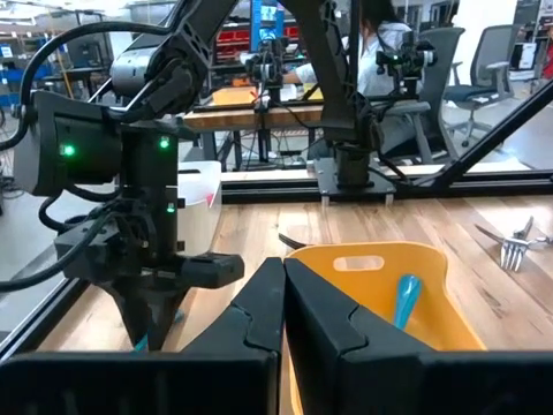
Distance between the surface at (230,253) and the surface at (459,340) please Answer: ~11.8 inches
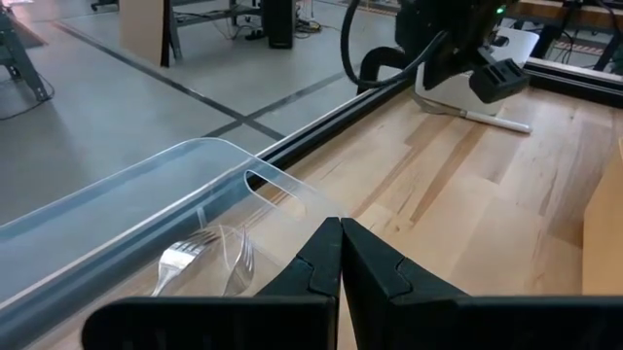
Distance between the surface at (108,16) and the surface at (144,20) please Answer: ~73.9 inches
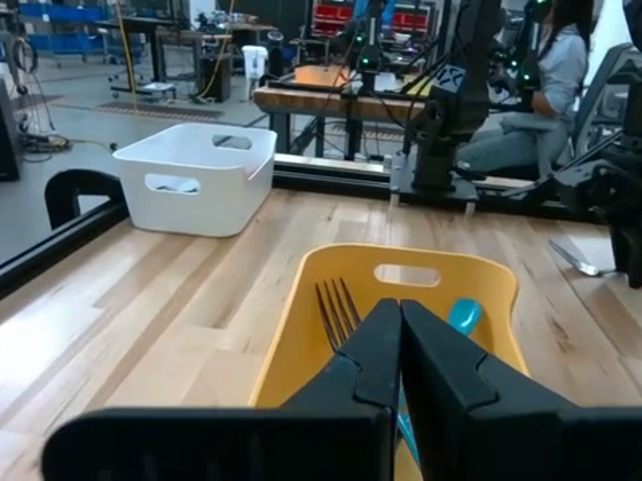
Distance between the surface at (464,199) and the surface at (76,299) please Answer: ~18.3 inches
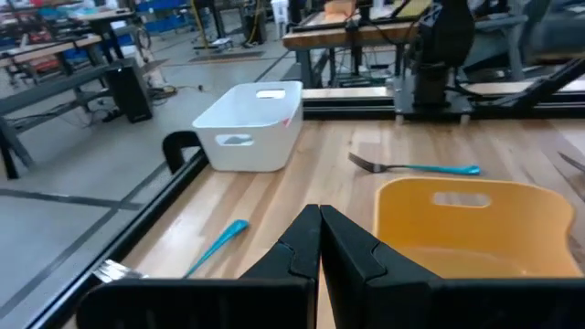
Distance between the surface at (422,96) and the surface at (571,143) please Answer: ~8.6 inches
